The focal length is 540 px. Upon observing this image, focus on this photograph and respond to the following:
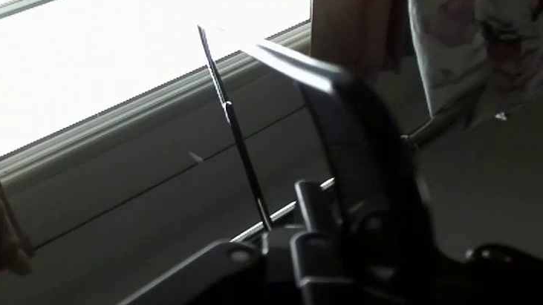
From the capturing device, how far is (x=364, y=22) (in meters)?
1.637

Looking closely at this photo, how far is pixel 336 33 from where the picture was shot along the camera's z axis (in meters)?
1.626

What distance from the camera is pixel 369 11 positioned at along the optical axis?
1.609m

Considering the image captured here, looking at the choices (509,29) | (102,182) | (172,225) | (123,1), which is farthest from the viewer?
(172,225)

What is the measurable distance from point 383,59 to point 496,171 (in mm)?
532

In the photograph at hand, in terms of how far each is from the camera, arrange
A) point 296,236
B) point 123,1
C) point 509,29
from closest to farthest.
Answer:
point 296,236
point 509,29
point 123,1

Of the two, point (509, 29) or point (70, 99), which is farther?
point (70, 99)

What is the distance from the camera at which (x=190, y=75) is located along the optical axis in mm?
1510

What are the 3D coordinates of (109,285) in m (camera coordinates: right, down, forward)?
(-0.494, 0.405, 1.627)

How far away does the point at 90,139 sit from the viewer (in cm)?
136.0

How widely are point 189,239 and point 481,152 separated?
1031mm

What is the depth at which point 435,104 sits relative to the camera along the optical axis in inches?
20.90

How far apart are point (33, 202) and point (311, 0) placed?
0.930 m

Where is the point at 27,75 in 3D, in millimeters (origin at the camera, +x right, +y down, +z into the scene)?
(-577, -183, 1241)

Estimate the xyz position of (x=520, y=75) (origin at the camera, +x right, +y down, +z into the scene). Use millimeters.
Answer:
(209, -66, 480)

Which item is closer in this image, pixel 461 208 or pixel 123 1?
pixel 123 1

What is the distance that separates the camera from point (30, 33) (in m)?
1.177

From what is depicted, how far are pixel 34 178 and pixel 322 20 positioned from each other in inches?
35.28

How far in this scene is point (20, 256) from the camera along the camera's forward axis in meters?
1.317

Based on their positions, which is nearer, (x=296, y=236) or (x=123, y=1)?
(x=296, y=236)

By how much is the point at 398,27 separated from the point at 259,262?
169.6 cm

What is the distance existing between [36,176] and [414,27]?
1104 millimetres

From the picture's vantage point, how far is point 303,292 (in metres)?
0.100
